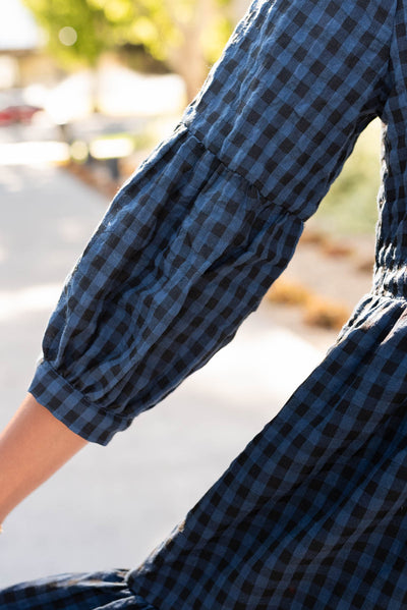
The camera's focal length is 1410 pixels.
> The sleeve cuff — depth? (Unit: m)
1.50m.
